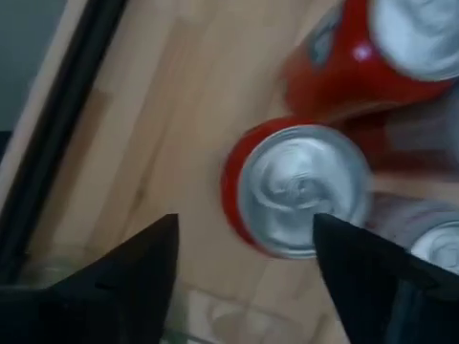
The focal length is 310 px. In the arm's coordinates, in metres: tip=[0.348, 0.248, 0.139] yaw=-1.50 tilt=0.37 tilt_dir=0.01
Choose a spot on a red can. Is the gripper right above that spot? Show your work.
Red can: pixel (294, 189)
Spot straight below the gripper: (238, 223)
Error right in the image ≈ 0.022 m
Error up in the image ≈ 0.013 m
Image right, in the arm's axes = (cos(yaw), sin(yaw)) = (cos(-1.50), sin(-1.50)) = (0.071, -0.997)
Image up, in the arm's axes = (-sin(yaw), cos(yaw)) = (0.997, 0.071)
Move = error right × image right + error up × image up = 0.022 × (0.071, -0.997) + 0.013 × (0.997, 0.071) = (0.015, -0.021) m
Target = tip + move = (0.348, 0.248) + (0.015, -0.021) = (0.363, 0.227) m
Length of the move = √(0.015² + (-0.021)²) = 0.026 m
Lined up (within 0.02 m)? 0.026 ≥ 0.02, so no
